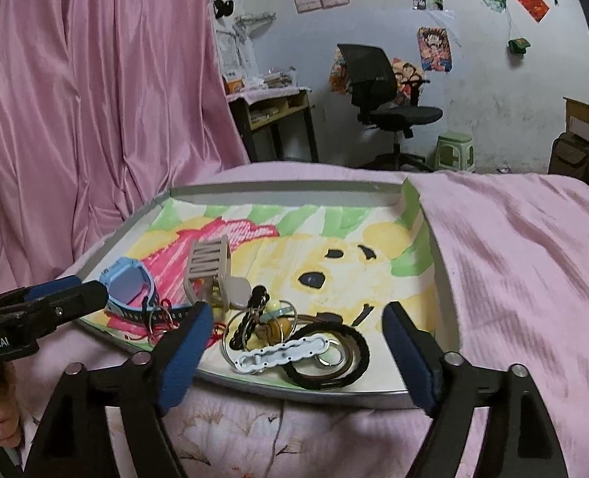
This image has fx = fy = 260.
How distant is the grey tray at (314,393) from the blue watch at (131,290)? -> Roughly 18.9 cm.
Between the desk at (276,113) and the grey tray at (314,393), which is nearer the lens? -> I'd say the grey tray.
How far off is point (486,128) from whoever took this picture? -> The depth is 147.9 cm.
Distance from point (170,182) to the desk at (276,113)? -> I get 77.3 cm.
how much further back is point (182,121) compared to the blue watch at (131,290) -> 65.2 cm.
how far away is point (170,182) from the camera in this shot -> The camera is 74.6 cm from point (170,182).
